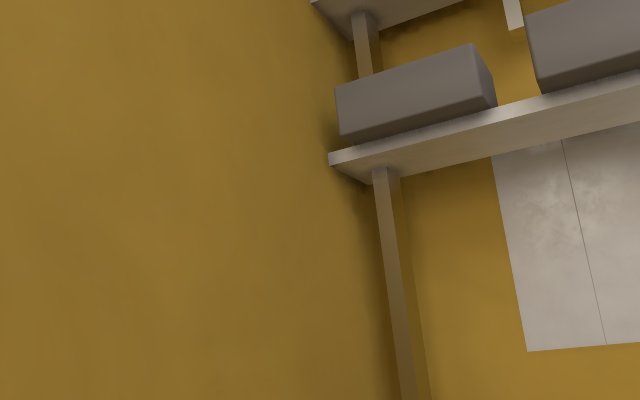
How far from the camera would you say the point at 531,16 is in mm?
1217

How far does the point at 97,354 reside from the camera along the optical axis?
0.732m

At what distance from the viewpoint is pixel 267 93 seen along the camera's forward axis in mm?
1277

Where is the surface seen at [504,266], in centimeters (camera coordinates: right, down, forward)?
(50.5, 18.2, 157.1)

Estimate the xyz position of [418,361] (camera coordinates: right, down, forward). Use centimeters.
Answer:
(24.9, 40.9, 145.3)

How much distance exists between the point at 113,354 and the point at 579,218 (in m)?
1.218

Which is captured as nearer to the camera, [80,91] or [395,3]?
[80,91]

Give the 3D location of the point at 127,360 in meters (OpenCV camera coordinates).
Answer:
(-0.259, 0.216, 0.773)

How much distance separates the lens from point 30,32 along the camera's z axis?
2.441 ft

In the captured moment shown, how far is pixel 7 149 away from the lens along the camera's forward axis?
68.0 cm

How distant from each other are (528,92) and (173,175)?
1.106 metres

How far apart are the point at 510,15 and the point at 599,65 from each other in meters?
0.430

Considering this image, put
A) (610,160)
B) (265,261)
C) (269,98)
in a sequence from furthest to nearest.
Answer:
1. (610,160)
2. (269,98)
3. (265,261)

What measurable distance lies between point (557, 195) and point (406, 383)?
0.639 metres

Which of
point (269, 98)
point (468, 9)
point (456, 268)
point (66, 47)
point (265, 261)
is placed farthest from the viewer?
point (468, 9)

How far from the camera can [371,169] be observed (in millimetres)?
1563

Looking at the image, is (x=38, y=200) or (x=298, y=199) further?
(x=298, y=199)

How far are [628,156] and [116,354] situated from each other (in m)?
1.316

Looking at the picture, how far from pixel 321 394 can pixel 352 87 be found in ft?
2.335

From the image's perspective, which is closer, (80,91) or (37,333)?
(37,333)

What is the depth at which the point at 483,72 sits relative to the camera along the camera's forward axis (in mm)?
1322

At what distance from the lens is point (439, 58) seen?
1.299 m

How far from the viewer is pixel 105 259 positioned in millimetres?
776
